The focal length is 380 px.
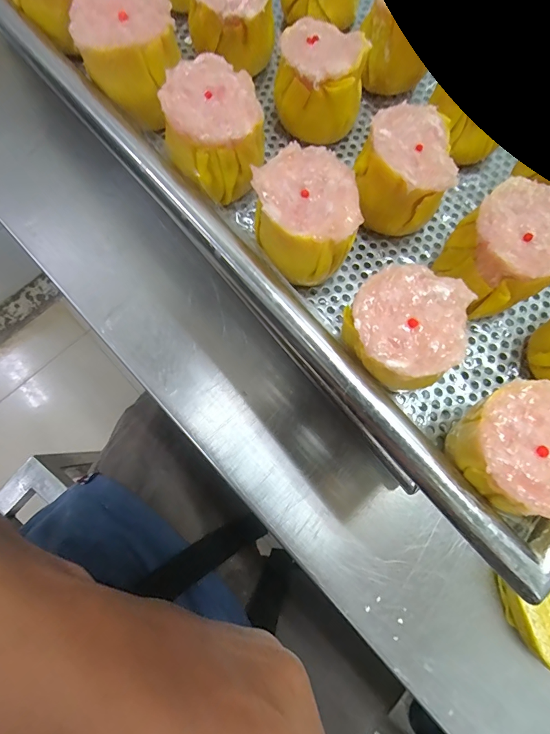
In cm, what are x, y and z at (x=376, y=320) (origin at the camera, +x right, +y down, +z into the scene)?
(3.0, -1.4, 11.0)

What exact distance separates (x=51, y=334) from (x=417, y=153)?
3.904 ft

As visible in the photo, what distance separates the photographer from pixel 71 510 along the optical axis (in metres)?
0.383

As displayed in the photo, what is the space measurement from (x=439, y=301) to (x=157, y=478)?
0.383m

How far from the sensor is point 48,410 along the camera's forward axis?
43.57 inches

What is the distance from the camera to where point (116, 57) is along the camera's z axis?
13.1cm

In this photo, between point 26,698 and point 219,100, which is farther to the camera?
point 219,100

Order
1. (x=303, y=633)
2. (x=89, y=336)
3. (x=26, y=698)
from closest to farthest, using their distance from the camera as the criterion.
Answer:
(x=26, y=698), (x=303, y=633), (x=89, y=336)

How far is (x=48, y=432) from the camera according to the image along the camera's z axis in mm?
1113

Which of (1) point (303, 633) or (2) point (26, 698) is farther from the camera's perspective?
(1) point (303, 633)

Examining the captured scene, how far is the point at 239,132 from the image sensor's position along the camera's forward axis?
124 mm

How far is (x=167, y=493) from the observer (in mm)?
416

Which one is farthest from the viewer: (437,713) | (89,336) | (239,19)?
(89,336)

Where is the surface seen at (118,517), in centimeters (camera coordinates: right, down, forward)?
(-16.2, 15.6, 39.1)

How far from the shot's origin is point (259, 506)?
0.199m

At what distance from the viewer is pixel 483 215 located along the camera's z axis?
12.2 centimetres

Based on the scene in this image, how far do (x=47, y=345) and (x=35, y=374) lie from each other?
89 mm

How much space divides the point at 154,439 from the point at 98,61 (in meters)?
0.360

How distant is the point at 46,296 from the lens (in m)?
1.111

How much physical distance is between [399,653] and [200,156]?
0.239m

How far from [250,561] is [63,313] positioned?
961mm

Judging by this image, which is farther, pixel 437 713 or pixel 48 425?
pixel 48 425

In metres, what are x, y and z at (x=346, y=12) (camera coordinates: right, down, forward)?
(0.034, -0.166, 0.177)
